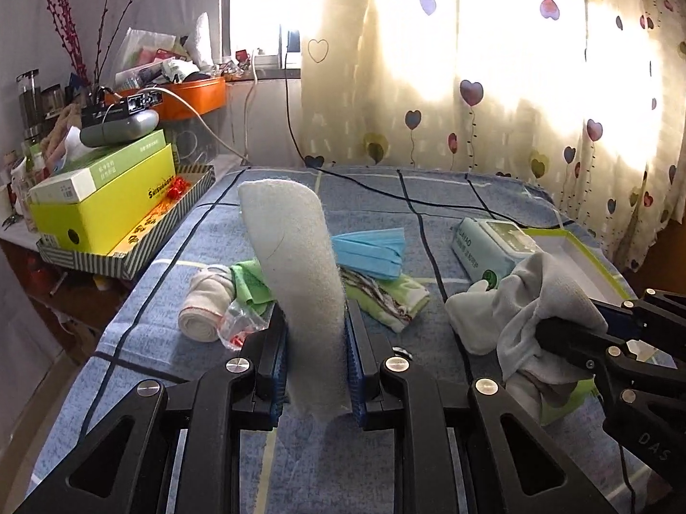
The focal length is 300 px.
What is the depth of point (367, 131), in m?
0.632
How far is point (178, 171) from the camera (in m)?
0.596
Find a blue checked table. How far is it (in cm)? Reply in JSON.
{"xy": [160, 342], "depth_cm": 24.2}
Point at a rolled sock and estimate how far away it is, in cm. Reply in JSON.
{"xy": [206, 307], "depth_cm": 24.3}
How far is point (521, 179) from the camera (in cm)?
64.5
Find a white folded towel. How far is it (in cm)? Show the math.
Location: (300, 267)
Endpoints: (278, 304), (343, 287)
Apparent span = sqrt((343 - 278)**2 + (304 - 287)**2) = 67 px
Real span ~ 2.5 cm
Distance = focal length * real span / apparent span = 300 * 2.5 / 67 = 11.2 cm
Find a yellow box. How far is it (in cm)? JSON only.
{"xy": [108, 205], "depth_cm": 36.0}
